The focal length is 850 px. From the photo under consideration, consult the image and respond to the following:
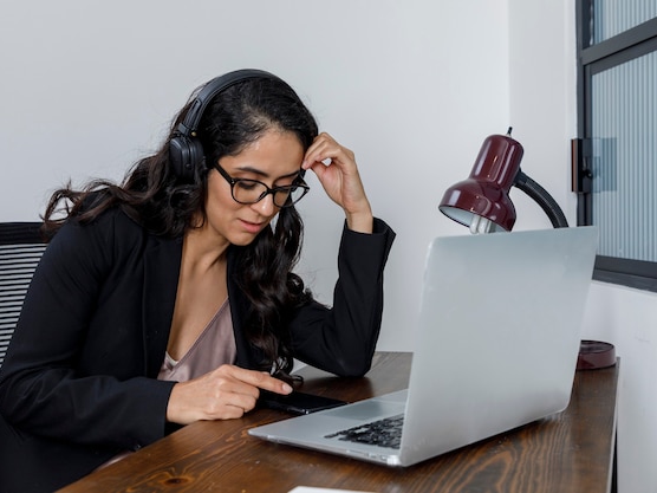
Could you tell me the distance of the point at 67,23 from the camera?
220 centimetres

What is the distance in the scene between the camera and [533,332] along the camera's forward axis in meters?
0.94

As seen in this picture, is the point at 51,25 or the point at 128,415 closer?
the point at 128,415

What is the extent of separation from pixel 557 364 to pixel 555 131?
3.77 feet

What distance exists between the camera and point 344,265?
61.1 inches

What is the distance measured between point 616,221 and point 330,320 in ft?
2.33

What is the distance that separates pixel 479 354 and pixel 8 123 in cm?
165

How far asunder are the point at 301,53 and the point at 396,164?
1.32ft

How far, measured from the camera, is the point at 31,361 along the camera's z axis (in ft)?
4.01

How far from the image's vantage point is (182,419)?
43.4 inches

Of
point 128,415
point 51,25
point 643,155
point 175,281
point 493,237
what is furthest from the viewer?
point 51,25

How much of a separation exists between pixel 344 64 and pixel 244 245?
3.16 ft

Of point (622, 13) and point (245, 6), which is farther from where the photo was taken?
point (245, 6)

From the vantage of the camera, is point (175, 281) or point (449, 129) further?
point (449, 129)

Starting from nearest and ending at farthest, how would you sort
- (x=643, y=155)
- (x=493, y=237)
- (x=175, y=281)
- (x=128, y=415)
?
(x=493, y=237) < (x=128, y=415) < (x=175, y=281) < (x=643, y=155)

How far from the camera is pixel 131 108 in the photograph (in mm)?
2257

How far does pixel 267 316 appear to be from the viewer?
1556 millimetres

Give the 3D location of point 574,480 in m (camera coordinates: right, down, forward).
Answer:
(0.24, 0.22, 0.82)

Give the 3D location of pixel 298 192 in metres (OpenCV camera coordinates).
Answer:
(-0.08, -0.14, 2.26)

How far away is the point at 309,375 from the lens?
1535 mm

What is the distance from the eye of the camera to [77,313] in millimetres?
1283

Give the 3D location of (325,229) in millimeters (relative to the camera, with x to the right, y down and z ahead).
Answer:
(-8, -46, 2391)

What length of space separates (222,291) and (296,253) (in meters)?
0.19
